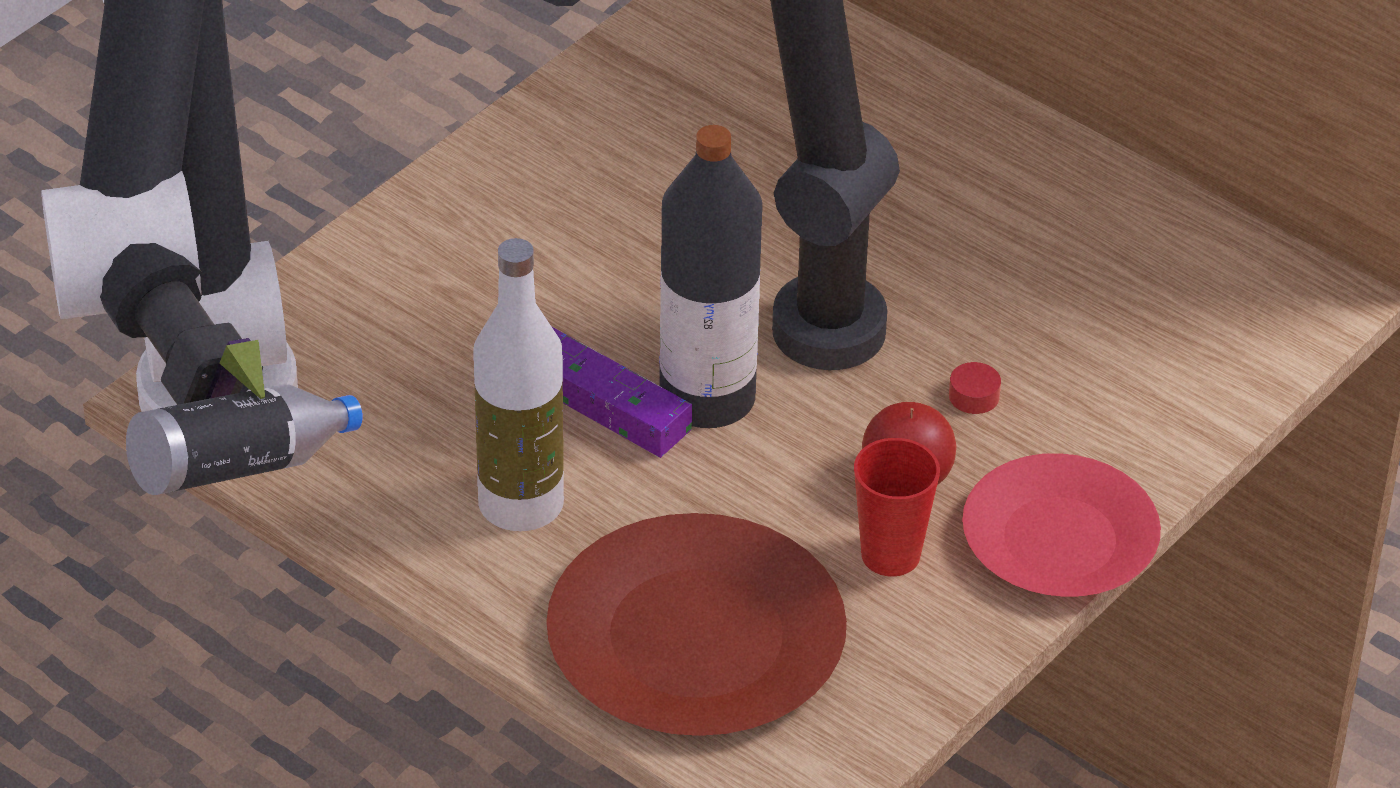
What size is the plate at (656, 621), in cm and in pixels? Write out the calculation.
Actual span ≈ 25.6 cm
Opposite edges: (547, 615), (845, 633)
Span in the image = sqrt((845 - 547)^2 + (633 - 615)^2) = 299 px
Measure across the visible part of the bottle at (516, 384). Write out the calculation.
Actual span ≈ 7.5 cm
Opposite edges: (474, 385), (562, 383)
Span in the image = sqrt((562 - 474)^2 + (385 - 383)^2) = 88 px
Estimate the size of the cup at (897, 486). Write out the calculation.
Actual span ≈ 12.1 cm
Opposite edges: (897, 438), (897, 575)
Span in the image = 575 - 438 = 137 px
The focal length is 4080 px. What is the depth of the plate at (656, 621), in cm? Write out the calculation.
Depth = focal length * actual span / span in the image = 4080 * 25.6 / 299 = 349.3 cm
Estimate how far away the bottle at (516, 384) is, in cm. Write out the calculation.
Depth = focal length * actual span / span in the image = 4080 * 7.5 / 88 = 347.7 cm
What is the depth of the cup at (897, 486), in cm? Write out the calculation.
Depth = focal length * actual span / span in the image = 4080 * 12.1 / 137 = 360.4 cm
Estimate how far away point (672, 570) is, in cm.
356.0
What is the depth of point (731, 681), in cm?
347.0
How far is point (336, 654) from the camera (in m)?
4.678
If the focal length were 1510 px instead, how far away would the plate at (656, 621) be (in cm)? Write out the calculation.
Depth = focal length * actual span / span in the image = 1510 * 25.6 / 299 = 129.3 cm
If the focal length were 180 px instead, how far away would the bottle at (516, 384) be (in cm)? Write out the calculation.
Depth = focal length * actual span / span in the image = 180 * 7.5 / 88 = 15.3 cm
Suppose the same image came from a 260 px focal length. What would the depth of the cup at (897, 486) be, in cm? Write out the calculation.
Depth = focal length * actual span / span in the image = 260 * 12.1 / 137 = 23.0 cm
